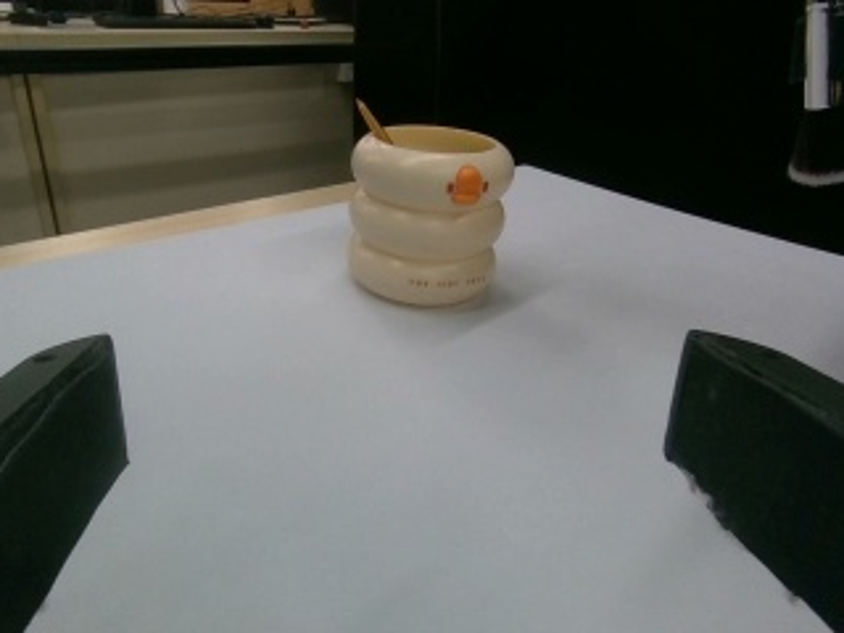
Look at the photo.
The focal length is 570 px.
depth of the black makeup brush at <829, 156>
223 millimeters.
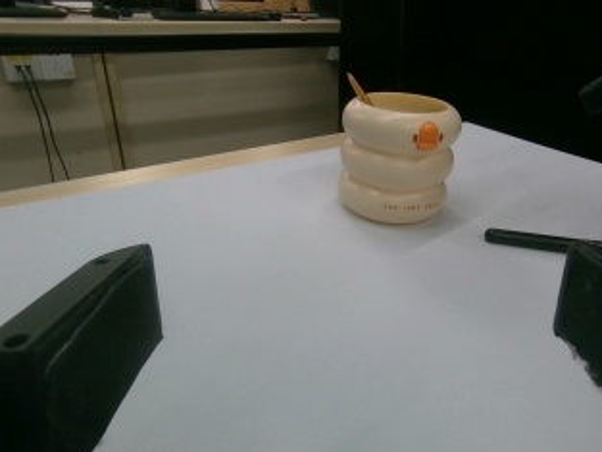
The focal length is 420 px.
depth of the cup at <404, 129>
328 millimeters.
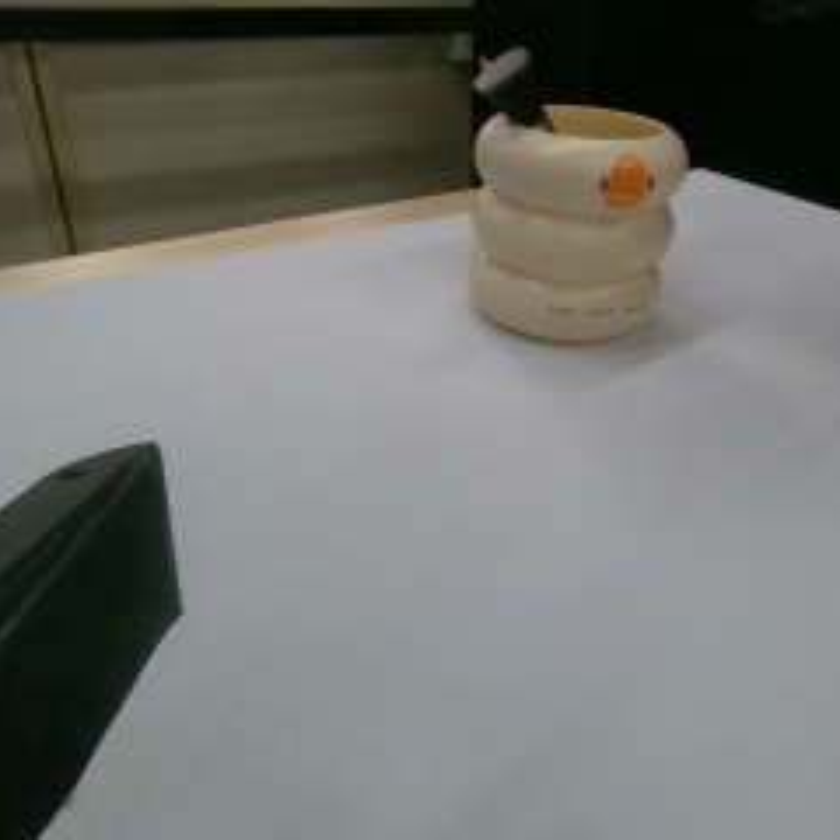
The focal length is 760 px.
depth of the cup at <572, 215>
348 millimeters.
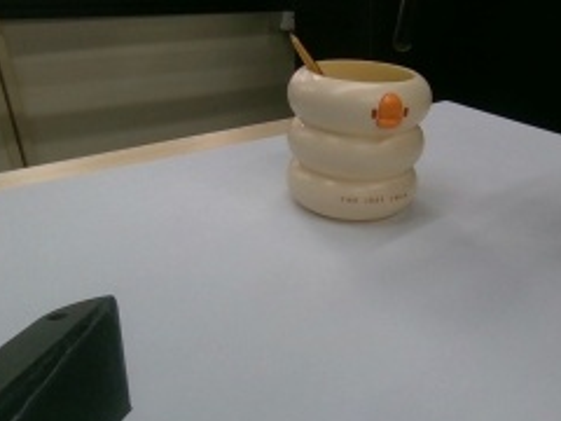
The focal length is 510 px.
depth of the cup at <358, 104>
328 millimeters.
